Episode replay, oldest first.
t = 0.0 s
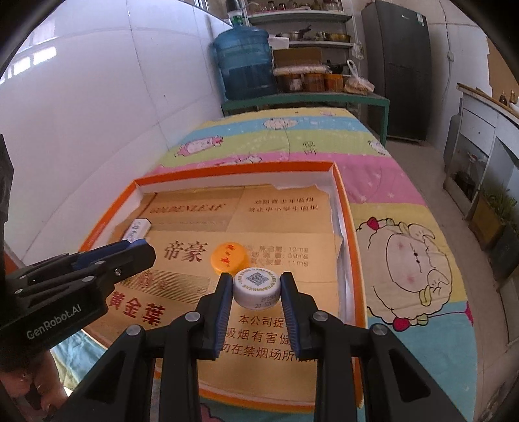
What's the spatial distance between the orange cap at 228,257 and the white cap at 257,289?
Straight line: 5.2 cm.

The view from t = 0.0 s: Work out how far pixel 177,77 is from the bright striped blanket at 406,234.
About 70.5 cm apart.

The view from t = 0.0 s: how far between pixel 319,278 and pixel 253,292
Roughly 6.1 cm in a straight line.

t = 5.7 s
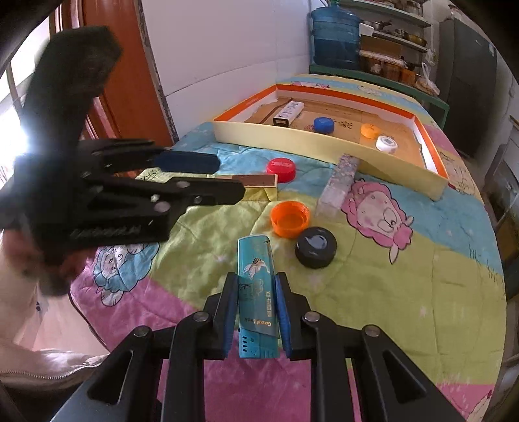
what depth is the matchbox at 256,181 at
Estimated at 17.4 cm.

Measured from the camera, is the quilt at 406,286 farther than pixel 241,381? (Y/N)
Y

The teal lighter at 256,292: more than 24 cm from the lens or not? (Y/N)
N

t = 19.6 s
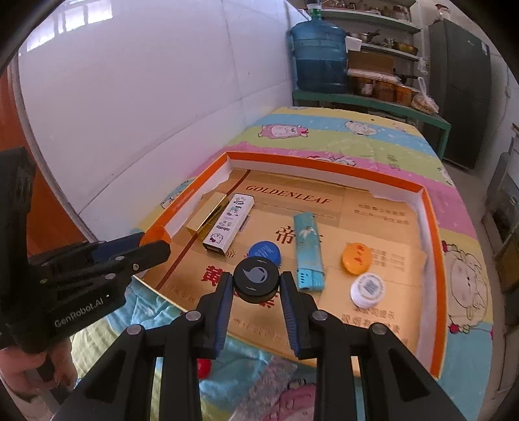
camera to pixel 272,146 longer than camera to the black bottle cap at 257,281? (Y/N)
Y

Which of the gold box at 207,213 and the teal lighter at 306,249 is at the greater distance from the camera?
My answer is the gold box.

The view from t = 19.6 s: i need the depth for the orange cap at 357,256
Approximately 16.2 cm.

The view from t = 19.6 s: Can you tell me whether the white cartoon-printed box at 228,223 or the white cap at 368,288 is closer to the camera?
The white cap is the nearer one.

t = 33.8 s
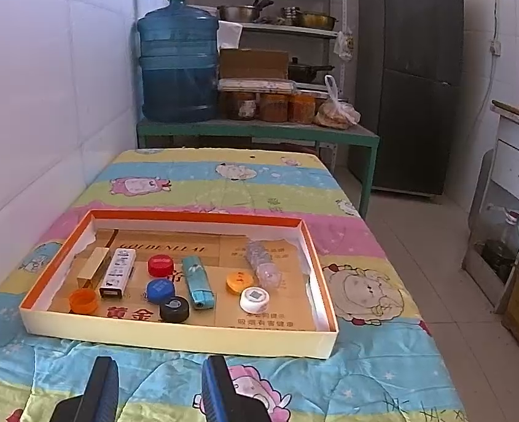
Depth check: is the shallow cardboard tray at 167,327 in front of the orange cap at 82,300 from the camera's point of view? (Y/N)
Y

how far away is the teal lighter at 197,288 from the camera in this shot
I'd say 38.7 cm.

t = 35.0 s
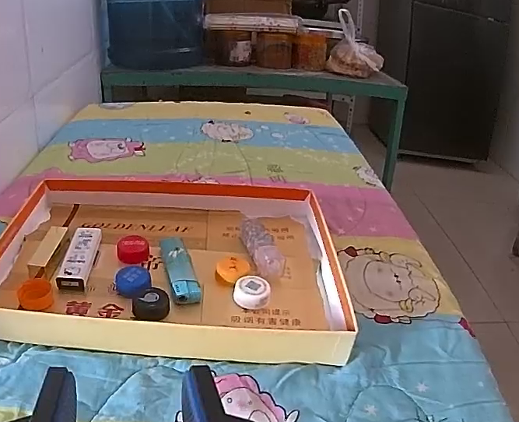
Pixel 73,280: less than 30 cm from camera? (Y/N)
N

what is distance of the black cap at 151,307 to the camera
Close to 35.8 cm.

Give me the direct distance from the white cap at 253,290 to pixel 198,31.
About 100.1 cm, straight-line.

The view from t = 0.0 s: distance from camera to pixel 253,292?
Its depth is about 11.0 cm.

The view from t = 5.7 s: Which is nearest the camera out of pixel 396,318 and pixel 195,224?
It looks like pixel 396,318 is nearer.

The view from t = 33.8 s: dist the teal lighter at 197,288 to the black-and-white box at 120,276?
8.9 cm

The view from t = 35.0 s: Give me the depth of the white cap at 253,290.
Maybe 38.9 cm.

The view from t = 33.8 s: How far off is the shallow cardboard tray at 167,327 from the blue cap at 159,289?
Roughly 7.6 cm.

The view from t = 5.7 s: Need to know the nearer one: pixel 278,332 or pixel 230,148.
The nearer one is pixel 278,332.

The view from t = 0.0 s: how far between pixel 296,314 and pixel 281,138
My estimate is 36.3 cm.

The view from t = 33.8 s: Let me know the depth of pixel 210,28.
It's 113.8 cm away.

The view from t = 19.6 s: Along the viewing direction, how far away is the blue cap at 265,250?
Somewhere near 18.1 cm.

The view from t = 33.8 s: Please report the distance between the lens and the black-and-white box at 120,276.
Roughly 38.9 cm from the viewpoint.

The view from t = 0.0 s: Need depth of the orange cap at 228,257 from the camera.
Its depth is about 15.7 cm.

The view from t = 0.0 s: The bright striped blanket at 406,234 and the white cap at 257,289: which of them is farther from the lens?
Probably the bright striped blanket.

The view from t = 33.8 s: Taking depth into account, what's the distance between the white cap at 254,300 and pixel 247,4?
Straight line: 237.9 cm.

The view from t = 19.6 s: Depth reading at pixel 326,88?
73.0 cm, roughly.

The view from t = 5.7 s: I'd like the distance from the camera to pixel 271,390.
Estimated at 8.8 cm.

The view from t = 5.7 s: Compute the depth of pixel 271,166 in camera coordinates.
It's 19.4 cm away.

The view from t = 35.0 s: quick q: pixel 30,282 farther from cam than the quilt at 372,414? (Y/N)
Y

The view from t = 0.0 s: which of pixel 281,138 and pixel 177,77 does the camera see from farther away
My answer is pixel 177,77.

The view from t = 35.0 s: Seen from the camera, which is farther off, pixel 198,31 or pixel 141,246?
That's pixel 198,31.

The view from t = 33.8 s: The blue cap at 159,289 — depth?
I'd say 37.5 cm.

